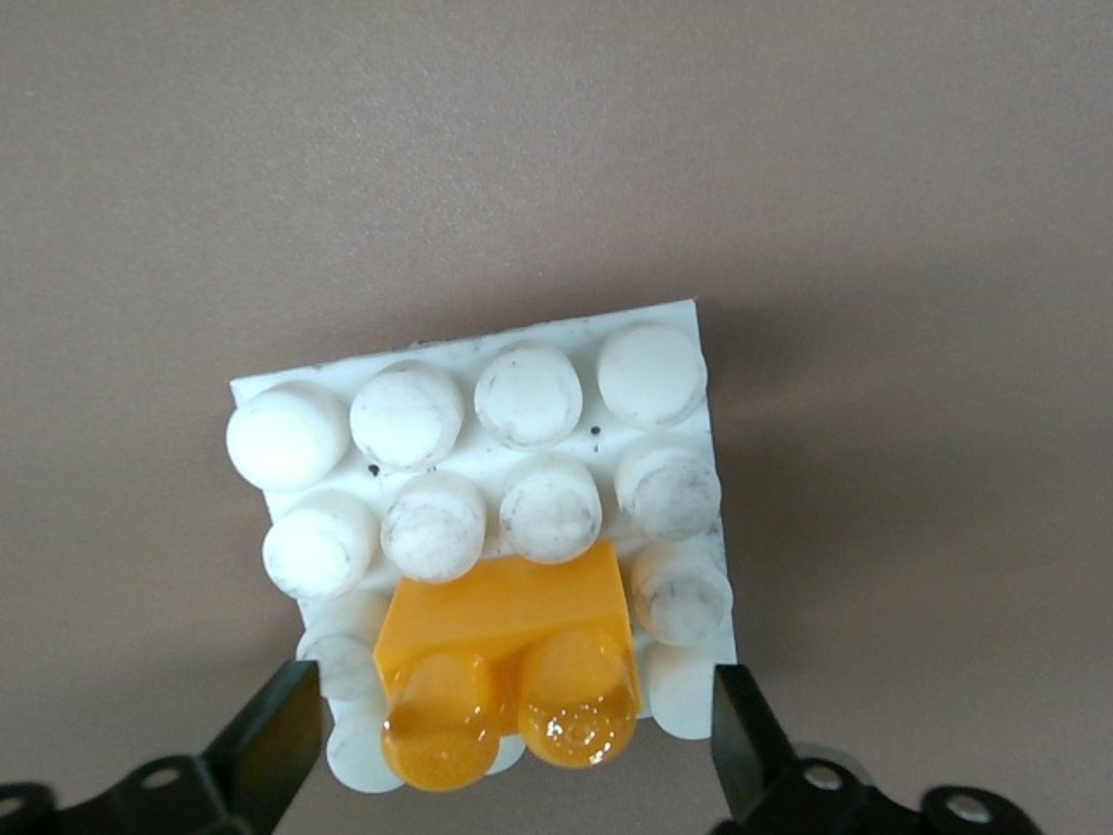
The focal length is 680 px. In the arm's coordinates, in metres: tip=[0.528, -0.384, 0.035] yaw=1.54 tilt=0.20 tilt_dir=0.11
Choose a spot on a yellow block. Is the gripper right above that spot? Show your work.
Yellow block: pixel (506, 668)
Where the gripper would land: (519, 679)
Offset right in the image: about -0.003 m
Offset up in the image: about 0.005 m
Image right, in the arm's axes = (cos(yaw), sin(yaw)) = (cos(1.54), sin(1.54)) = (0.031, 1.000)
Image up, in the arm's axes = (-sin(yaw), cos(yaw)) = (-1.000, 0.031)
Move = offset right * image right + offset up * image up = -0.003 * (0.031, 1.000) + 0.005 * (-1.000, 0.031) = (-0.005, -0.003) m
Goal = tip + move = (0.528, -0.384) + (-0.005, -0.003) = (0.523, -0.387) m
Length of the move = sqrt((-0.005)^2 + (-0.003)^2) = 0.006 m
Lined up (within 0.02 m)? 0.006 < 0.02, so yes
